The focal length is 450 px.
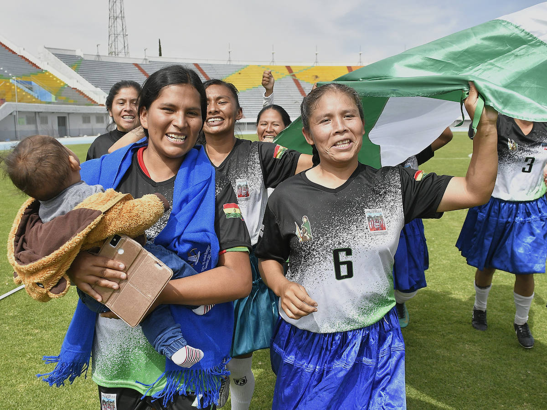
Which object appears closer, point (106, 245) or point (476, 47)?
point (106, 245)

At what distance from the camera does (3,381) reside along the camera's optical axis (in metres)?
3.02

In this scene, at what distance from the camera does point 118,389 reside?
5.40 feet

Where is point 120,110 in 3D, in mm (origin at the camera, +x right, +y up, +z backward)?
(-1308, 805, -3819)

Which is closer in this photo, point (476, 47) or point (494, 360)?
point (476, 47)

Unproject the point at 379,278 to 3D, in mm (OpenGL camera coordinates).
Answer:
(423, -292, -1803)

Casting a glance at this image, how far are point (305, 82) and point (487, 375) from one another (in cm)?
4527

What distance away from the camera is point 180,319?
1543 millimetres

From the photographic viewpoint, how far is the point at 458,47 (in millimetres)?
1928

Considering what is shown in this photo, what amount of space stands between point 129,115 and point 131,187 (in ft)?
7.75

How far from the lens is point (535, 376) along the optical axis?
10.2 feet

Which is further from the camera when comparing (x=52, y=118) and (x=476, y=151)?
(x=52, y=118)

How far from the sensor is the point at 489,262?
3764mm

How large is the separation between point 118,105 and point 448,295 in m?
3.65

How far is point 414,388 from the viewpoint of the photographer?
3007 mm

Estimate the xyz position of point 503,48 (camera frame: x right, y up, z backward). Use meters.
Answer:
(0.97, 0.66, -1.92)

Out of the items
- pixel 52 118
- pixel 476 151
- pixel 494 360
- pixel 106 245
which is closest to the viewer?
pixel 106 245

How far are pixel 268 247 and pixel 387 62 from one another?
0.98 meters

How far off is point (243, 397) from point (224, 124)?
161cm

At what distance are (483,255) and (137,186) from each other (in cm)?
311

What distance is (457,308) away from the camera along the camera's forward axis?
4262 mm

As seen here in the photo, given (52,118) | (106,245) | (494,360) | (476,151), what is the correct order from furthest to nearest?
(52,118) → (494,360) → (476,151) → (106,245)

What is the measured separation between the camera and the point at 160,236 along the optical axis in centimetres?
157
